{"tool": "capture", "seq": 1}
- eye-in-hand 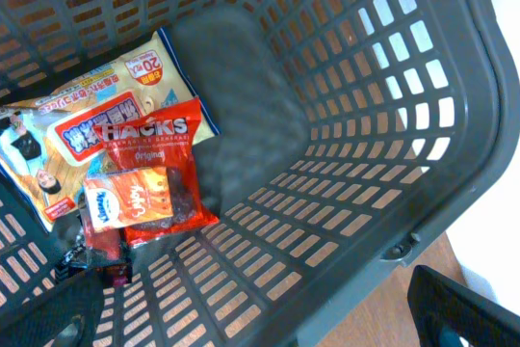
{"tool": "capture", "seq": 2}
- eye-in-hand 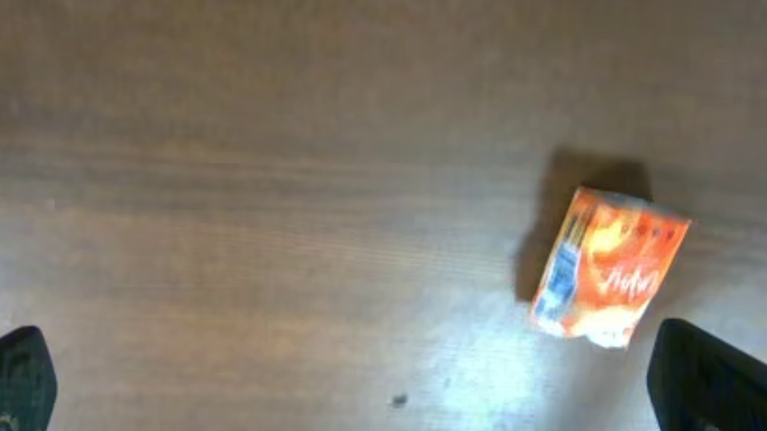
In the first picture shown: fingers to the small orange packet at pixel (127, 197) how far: 0.230 m
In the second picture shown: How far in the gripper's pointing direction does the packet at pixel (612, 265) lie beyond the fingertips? 0.164 m
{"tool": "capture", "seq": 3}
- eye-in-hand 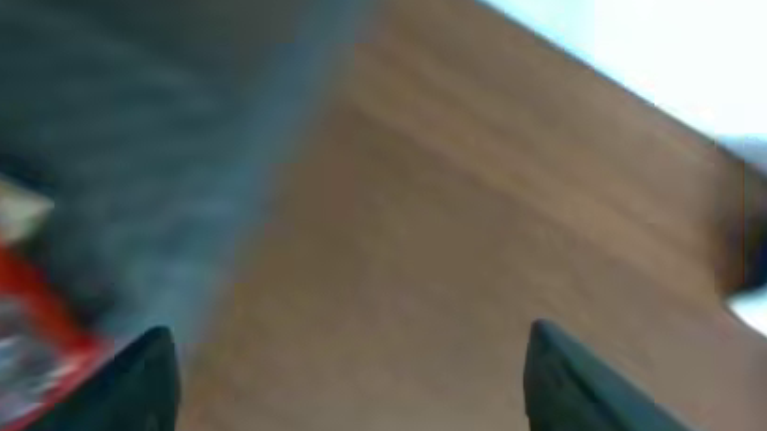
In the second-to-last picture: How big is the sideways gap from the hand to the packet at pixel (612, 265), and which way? right 0.122 m
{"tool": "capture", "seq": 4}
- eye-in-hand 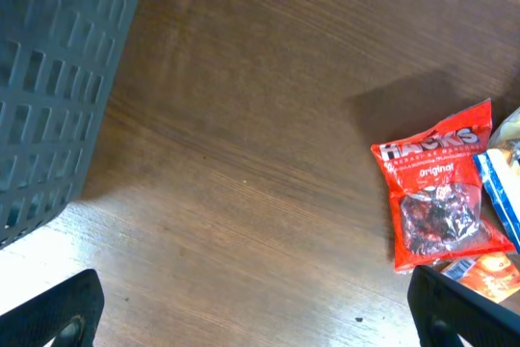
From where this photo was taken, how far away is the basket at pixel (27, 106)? 0.212 m
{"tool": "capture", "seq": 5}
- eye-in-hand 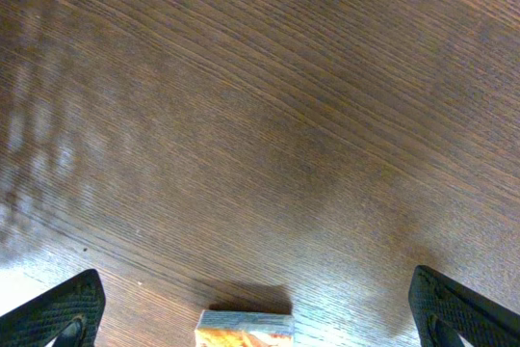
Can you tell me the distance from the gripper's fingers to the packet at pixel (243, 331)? 0.159 m
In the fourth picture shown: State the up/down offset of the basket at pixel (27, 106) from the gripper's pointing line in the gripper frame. up 0.020 m
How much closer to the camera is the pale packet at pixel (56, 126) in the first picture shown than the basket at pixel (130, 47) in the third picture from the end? 0.144 m
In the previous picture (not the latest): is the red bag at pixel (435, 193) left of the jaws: no
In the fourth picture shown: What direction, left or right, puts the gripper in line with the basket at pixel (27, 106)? left
